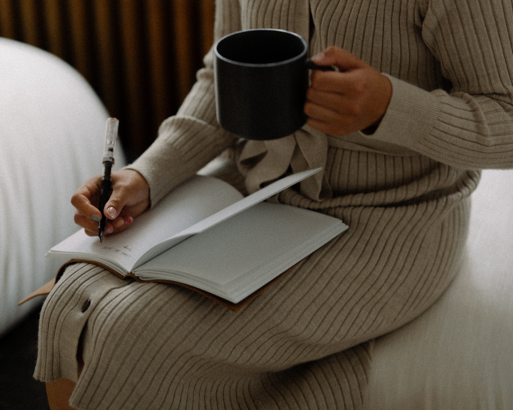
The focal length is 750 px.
The longest visible dimension of the open journal is 0.304 m.
A grasp on the black ceramic mug requires a jaw opening of about 0.080 m.
Of the black ceramic mug and the open journal, the one in front from the camera's view is the black ceramic mug.
